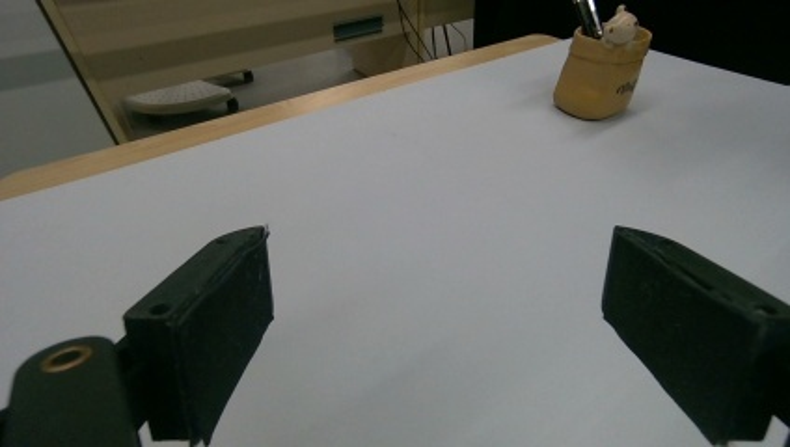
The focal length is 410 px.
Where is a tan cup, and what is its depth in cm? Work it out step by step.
Position in the image: (599, 77)
Endpoints: (567, 58), (636, 81)
Size in pixels = √((636 − 567)² + (81 − 58)²) = 73 px
Real size ≈ 7.2 cm
Depth = focal length × real size ÷ size in pixels = 410 × 7.2 ÷ 73 = 40.4 cm
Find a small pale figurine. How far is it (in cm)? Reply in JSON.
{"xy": [621, 27], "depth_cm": 36.0}
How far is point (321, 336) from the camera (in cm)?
23.4
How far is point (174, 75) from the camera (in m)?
1.29
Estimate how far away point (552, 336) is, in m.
0.23
